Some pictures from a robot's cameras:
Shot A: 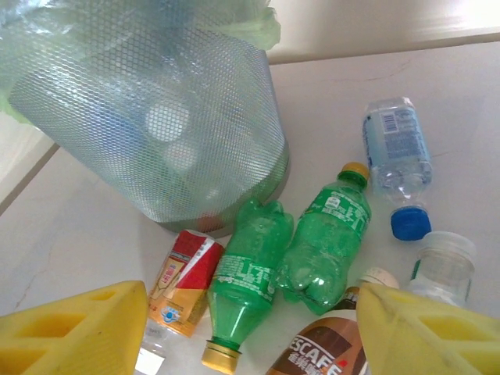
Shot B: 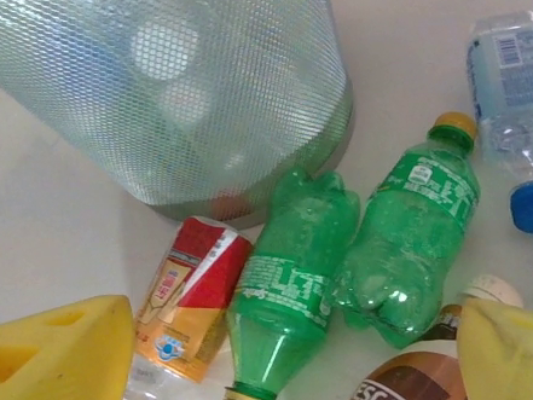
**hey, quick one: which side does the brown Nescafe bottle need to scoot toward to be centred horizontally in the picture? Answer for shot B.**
left

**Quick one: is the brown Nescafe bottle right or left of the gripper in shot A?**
right

